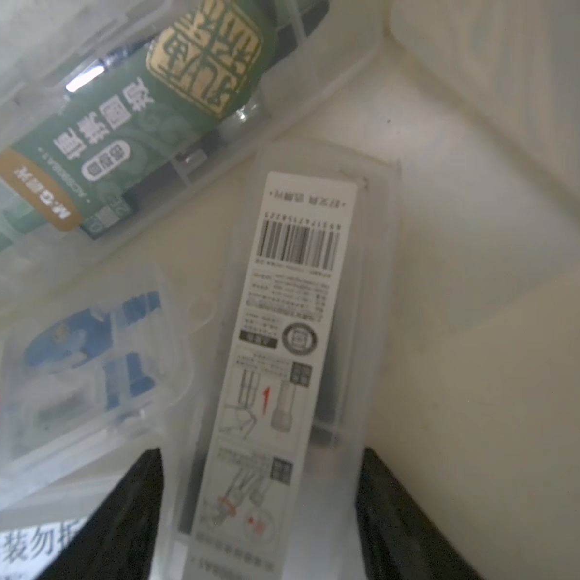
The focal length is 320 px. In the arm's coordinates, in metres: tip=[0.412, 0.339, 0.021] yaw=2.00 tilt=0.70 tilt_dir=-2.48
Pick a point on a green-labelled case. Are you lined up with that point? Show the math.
Green-labelled case: at (130, 130)
Going straight down, the gripper lands at: (252, 464)
Offset right in the image ≈ -0.034 m
Offset up in the image ≈ 0.092 m
Image right, in the arm's axes = (cos(yaw), sin(yaw)) = (cos(2.00), sin(2.00)) = (-0.416, 0.909)
Image up, in the arm's axes = (-sin(yaw), cos(yaw)) = (-0.909, -0.416)
Move = offset right × image right + offset up × image up = -0.034 × (-0.416, 0.909) + 0.092 × (-0.909, -0.416) = (-0.069, -0.069) m
Target = tip + move = (0.412, 0.339) + (-0.069, -0.069) = (0.343, 0.270) m
Distance to move = √((-0.069)² + (-0.069)²) = 0.098 m
Lined up (within 0.02 m)? 0.098 ≥ 0.02, so no
